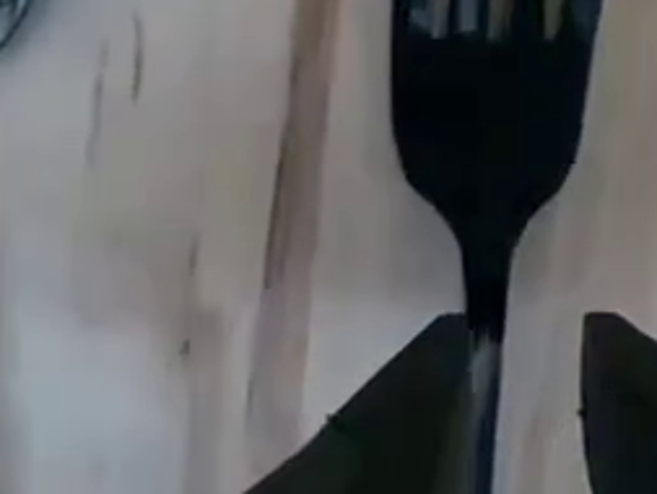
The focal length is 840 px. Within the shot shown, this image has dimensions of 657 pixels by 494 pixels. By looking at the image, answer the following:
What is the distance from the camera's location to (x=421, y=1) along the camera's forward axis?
103 millimetres

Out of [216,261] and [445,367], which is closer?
[445,367]

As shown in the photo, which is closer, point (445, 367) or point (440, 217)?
point (445, 367)

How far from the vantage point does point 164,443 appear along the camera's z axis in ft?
0.430

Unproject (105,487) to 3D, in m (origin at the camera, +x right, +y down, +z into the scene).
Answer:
(-0.033, 0.036, 0.133)

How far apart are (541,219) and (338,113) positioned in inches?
1.28

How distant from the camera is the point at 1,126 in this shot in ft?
0.375

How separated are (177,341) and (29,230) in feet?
0.083

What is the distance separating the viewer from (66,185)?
11.7 cm

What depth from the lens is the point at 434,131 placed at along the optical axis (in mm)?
108

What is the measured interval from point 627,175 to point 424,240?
3.1 cm

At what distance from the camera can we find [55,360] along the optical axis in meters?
0.126

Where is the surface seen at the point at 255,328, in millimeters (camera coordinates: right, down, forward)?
(-10, 12, 123)

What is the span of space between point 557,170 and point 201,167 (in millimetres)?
48

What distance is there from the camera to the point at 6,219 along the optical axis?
0.119 metres

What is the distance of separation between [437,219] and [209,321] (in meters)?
0.036

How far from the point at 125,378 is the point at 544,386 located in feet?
0.203

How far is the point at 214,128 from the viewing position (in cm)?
11.4

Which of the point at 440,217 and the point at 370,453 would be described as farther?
the point at 440,217

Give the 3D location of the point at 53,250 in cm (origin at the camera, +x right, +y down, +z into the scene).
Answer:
(-3.7, 0.0, 12.0)

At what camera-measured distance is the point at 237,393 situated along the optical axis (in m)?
0.129
